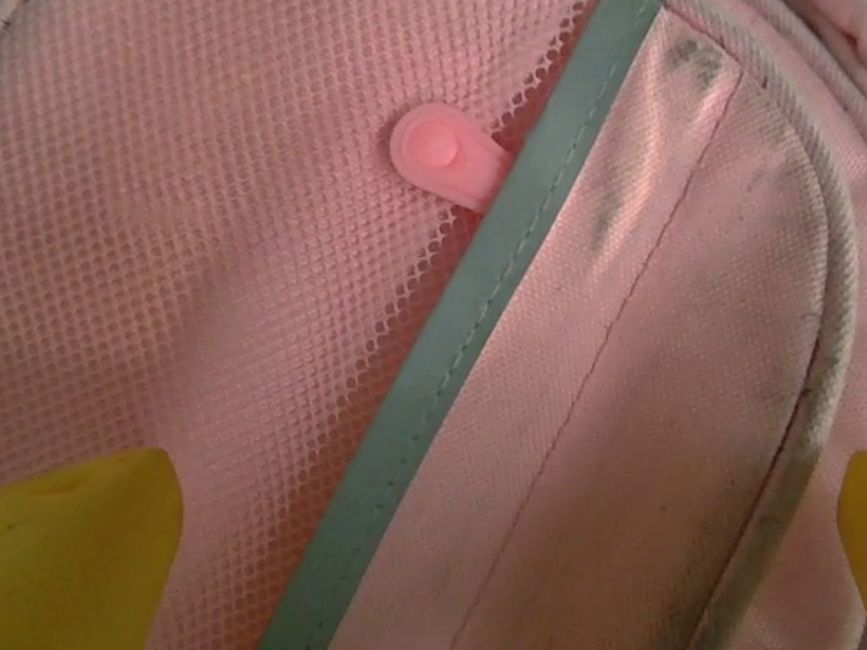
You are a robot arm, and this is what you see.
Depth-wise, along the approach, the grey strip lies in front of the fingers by 19 mm.
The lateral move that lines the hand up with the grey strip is 7 mm left.
